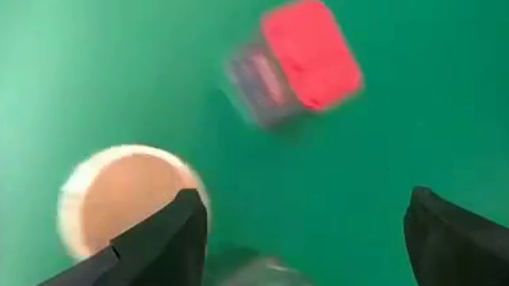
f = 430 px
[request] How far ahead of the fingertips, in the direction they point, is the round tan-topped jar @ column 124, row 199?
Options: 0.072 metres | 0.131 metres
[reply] 0.072 metres
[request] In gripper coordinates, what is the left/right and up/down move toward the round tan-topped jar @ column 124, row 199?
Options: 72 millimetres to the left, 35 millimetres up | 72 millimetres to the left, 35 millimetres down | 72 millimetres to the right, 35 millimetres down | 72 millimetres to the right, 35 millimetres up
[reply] 72 millimetres to the left, 35 millimetres down
